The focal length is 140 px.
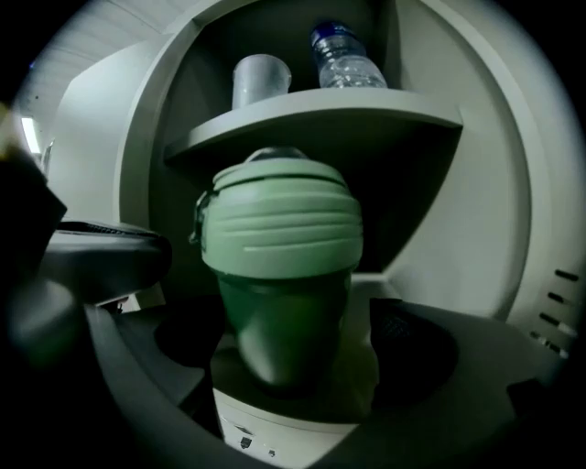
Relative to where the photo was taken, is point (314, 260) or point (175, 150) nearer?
point (314, 260)

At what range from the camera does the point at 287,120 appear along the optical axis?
88 mm

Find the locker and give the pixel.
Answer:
(476,229)

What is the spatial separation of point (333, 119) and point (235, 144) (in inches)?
3.67

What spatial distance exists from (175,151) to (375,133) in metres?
0.208

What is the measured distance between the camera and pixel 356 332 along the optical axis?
12.0 cm

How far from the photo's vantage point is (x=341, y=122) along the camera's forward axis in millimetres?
93

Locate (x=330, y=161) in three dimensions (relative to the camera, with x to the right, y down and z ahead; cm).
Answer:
(5.3, -10.1, 17.7)

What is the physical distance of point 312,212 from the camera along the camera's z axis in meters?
0.065

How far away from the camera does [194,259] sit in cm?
14.8

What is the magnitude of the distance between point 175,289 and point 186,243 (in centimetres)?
5.3

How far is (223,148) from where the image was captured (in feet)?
0.401

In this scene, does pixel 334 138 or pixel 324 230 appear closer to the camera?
pixel 324 230

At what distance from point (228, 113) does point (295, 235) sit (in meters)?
0.126

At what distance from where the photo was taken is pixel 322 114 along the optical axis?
0.081 meters

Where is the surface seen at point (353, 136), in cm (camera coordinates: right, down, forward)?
(5.9, -9.6, 11.2)

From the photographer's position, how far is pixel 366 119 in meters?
0.085
